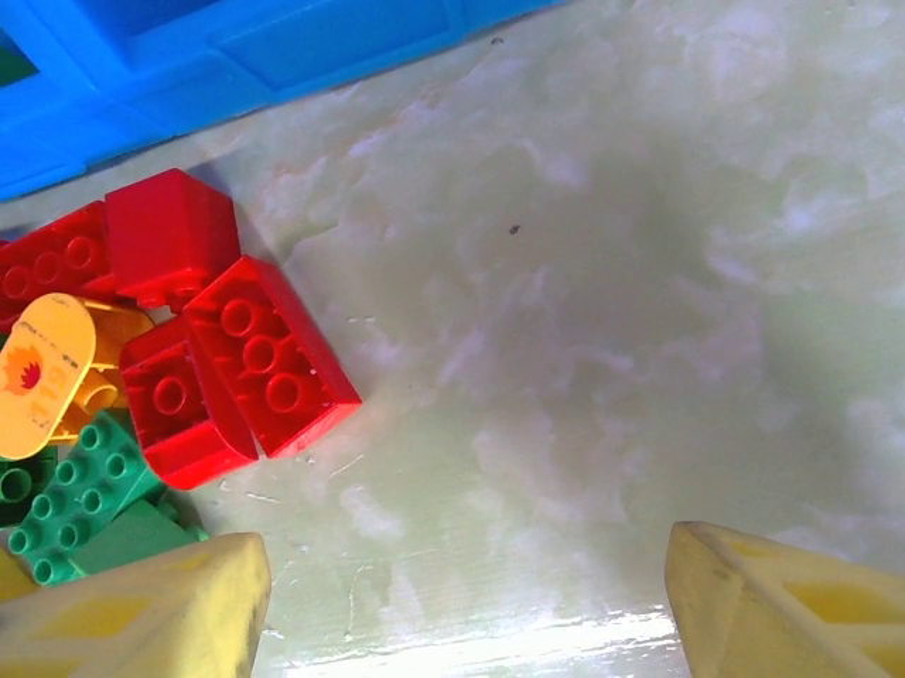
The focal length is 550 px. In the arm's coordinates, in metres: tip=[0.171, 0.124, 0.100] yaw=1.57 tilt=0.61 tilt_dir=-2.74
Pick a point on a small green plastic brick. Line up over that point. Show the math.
Small green plastic brick: pixel (105, 476)
Spot straight below the gripper: (541, 482)
Gap right in the picture ~ -0.154 m
Gap up in the picture ~ 0.003 m
Picture right, in the arm's axes = (cos(yaw), sin(yaw)) = (cos(1.57), sin(1.57)) = (0.001, 1.000)
Picture up, in the arm's axes = (-sin(yaw), cos(yaw)) = (-1.000, 0.001)
Move = gap right * picture right + gap up * picture up = -0.154 * (0.001, 1.000) + 0.003 * (-1.000, 0.001) = (-0.003, -0.154) m
Target = tip + move = (0.171, 0.124) + (-0.003, -0.154) = (0.168, -0.030) m
Length of the move = sqrt((-0.003)**2 + (-0.154)**2) = 0.154 m
Lined up before the move (within 0.02 m)? 0.154 >= 0.02, so no
